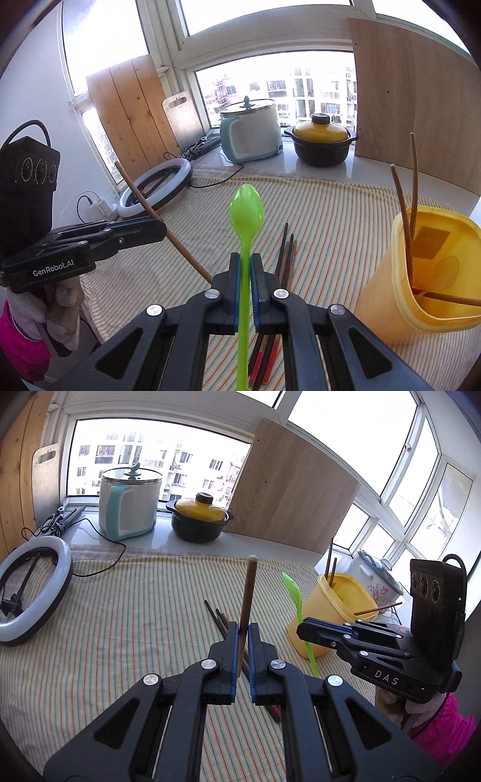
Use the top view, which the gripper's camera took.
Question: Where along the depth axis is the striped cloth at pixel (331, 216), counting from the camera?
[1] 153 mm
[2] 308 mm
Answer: 2

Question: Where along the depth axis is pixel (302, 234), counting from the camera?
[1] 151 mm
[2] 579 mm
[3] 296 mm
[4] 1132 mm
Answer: 3

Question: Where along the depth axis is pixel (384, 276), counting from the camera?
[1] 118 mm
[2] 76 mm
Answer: 1

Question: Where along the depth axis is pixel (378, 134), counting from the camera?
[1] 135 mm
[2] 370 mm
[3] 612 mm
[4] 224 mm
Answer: 2

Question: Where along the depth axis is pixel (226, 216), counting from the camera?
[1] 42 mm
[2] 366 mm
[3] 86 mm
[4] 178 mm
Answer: 2

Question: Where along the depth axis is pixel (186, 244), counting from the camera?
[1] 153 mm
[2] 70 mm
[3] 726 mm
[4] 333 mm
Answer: 4

